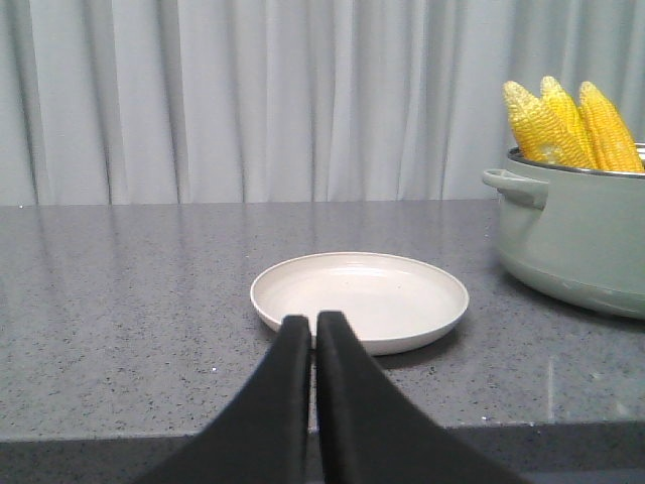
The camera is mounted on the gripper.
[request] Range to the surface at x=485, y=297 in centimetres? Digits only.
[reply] 50.2
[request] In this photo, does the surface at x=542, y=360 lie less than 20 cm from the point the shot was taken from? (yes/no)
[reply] no
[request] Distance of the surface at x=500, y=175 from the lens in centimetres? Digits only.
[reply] 51.4
